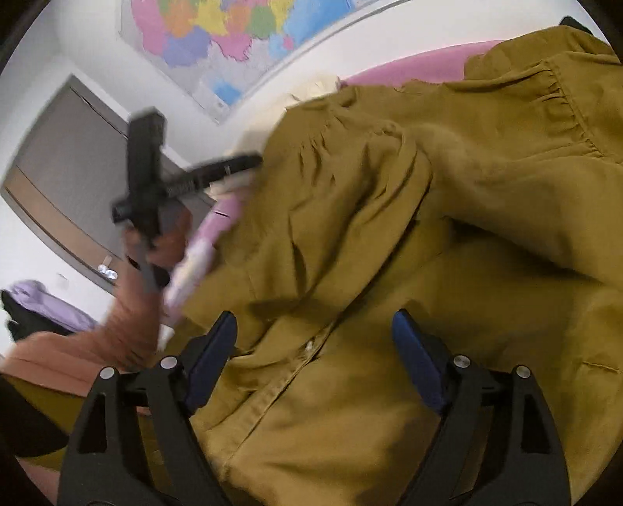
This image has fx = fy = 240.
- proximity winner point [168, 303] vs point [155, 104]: point [168, 303]
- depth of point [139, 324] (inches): 10.9
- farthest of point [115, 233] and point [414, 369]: point [115, 233]
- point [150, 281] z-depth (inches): 9.5
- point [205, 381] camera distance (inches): 2.9
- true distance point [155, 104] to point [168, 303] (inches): 37.7
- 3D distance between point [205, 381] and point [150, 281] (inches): 9.0
